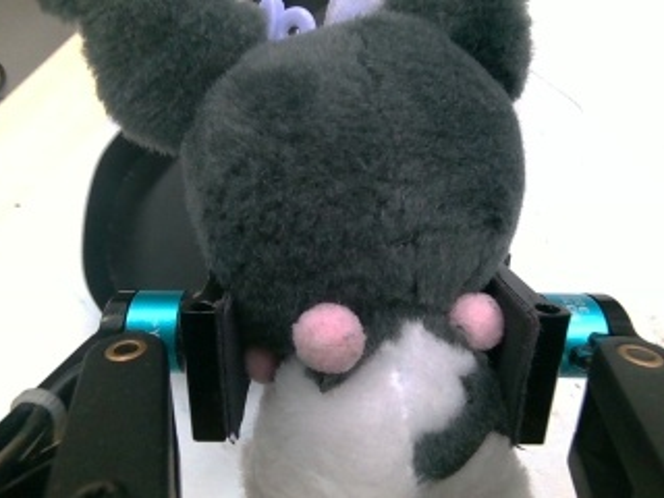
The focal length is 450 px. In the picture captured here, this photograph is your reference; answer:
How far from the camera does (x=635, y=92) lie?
27.4cm

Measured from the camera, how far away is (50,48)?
1.03 m

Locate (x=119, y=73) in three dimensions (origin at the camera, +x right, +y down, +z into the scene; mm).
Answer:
(-32, -26, 65)

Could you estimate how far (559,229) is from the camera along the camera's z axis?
25.7cm

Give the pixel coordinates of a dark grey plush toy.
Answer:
(357, 198)

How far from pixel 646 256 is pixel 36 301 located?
13.76 inches

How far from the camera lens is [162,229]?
10.38 inches

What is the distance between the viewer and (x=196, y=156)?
6.3 cm

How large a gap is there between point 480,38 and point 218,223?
0.158 feet

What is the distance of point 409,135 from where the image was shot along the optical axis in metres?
0.06

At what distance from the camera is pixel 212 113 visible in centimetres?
6.2

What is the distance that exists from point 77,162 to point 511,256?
0.883ft

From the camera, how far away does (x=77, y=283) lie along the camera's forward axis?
26.1 cm

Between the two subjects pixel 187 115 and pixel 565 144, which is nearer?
pixel 187 115

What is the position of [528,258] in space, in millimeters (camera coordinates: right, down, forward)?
(108, 5, 254)

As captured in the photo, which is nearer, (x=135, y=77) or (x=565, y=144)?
(x=135, y=77)

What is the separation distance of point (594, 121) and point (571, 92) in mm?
22

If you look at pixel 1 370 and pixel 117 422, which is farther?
pixel 1 370
